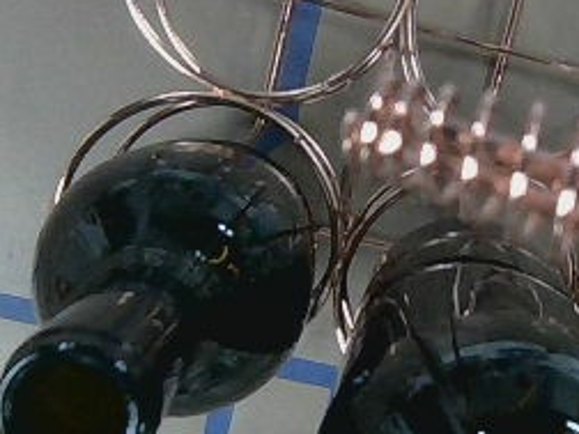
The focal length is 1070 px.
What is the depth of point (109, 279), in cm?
24.1
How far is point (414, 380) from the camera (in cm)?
18.3
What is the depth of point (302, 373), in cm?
44.3
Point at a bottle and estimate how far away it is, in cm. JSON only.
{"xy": [175, 258], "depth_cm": 24.6}
